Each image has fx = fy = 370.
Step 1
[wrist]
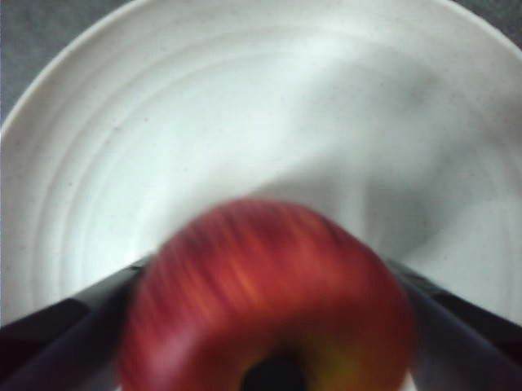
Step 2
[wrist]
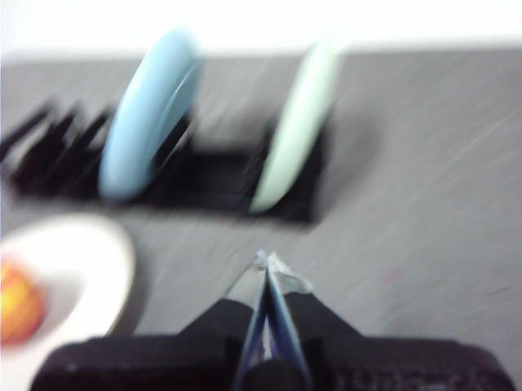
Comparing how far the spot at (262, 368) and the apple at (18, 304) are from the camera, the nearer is the spot at (262, 368).
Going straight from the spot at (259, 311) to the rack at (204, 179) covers 38.3 cm.
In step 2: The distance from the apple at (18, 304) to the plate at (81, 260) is 8.7 cm.
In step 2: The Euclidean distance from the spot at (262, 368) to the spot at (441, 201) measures 37.9 cm.
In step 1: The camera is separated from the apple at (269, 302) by 7.5 cm.
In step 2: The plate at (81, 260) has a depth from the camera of 38.7 cm.
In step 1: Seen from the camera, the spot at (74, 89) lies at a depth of 10.8 cm.
